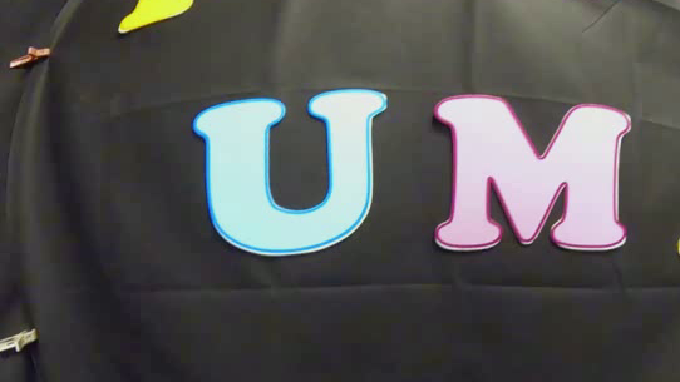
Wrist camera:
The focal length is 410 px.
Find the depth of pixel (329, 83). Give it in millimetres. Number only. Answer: 700
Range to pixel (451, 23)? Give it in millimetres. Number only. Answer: 682
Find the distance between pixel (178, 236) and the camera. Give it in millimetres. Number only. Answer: 721
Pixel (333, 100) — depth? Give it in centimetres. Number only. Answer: 69.5
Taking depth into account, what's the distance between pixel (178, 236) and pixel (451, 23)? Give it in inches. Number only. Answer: 25.3
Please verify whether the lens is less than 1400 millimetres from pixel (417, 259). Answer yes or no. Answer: Yes
